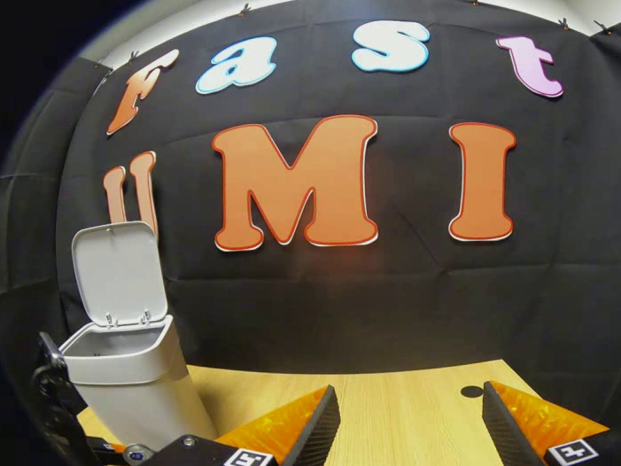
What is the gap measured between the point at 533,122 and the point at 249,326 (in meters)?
0.913

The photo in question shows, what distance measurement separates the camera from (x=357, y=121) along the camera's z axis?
56.7 cm

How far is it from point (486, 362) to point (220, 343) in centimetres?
70.2

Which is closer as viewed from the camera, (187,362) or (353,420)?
(353,420)

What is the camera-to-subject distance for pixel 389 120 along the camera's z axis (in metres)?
0.561

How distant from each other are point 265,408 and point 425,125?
31.13 inches

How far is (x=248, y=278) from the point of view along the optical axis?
63.9 centimetres

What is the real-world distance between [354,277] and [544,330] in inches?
21.32

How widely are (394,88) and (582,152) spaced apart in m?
0.540

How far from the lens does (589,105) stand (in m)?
0.447

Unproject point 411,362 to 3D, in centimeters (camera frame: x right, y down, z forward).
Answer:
(23.1, 36.1, 59.4)

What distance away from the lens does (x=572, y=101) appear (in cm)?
46.8

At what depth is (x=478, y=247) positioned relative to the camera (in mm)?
545

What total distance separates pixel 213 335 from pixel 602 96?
1373 millimetres

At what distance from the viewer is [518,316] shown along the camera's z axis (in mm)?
535

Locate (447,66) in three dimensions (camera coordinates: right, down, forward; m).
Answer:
(0.286, -0.487, 0.535)

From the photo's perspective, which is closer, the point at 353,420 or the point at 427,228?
the point at 353,420

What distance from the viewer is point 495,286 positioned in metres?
0.543

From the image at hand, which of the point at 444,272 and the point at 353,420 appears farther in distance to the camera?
the point at 444,272

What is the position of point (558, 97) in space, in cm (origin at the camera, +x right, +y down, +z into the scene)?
(62.0, -47.8, 47.9)

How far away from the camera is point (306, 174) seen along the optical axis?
0.584m
